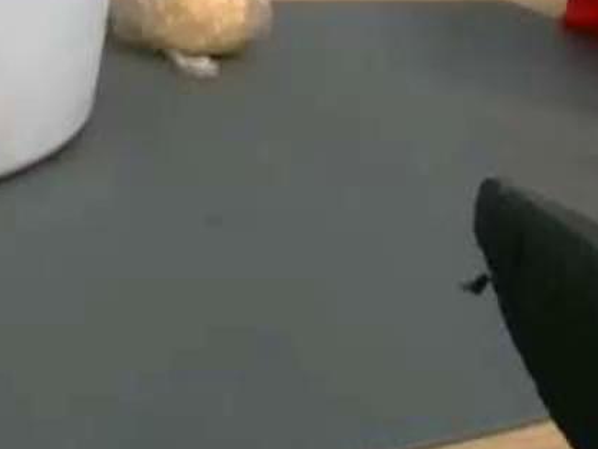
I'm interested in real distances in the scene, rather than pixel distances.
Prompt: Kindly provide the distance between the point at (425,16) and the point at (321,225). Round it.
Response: Around 13 inches.

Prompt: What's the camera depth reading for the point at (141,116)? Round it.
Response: Estimated at 13 inches.

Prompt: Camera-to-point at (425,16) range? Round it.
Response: Roughly 23 inches from the viewpoint.

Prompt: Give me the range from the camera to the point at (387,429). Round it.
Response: That's 8 inches.

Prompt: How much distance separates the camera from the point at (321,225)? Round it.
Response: Roughly 11 inches.

